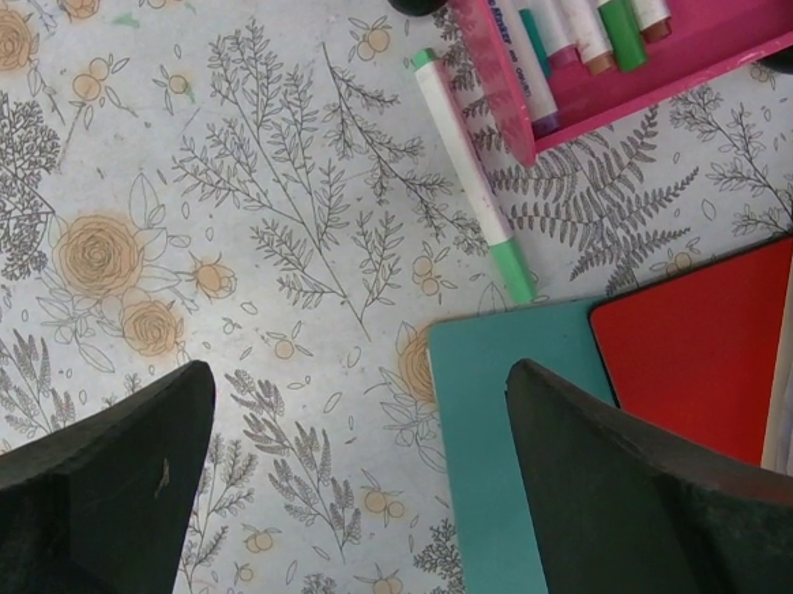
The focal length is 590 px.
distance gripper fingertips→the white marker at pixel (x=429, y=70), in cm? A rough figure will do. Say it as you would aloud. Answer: sixteen centimetres
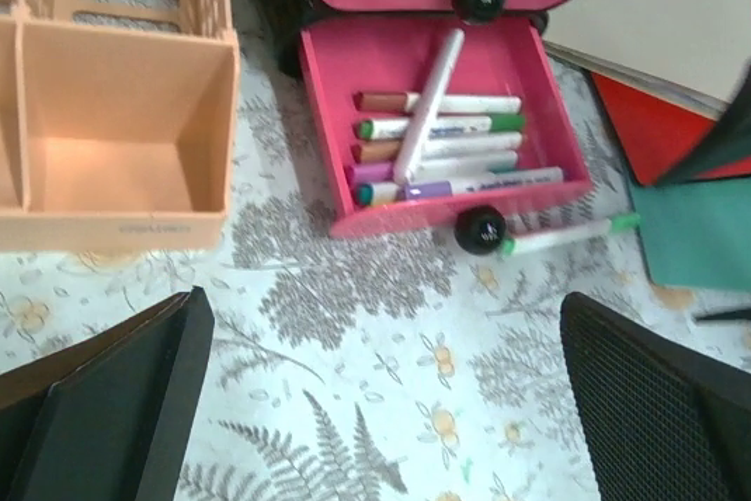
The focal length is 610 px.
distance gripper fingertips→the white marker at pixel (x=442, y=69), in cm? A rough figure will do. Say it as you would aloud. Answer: twenty-six centimetres
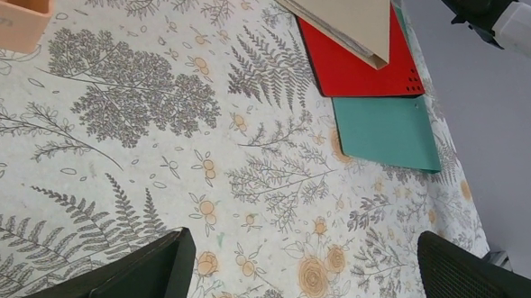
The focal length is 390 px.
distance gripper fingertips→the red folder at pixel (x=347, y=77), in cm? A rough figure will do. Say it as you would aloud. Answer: thirty-nine centimetres
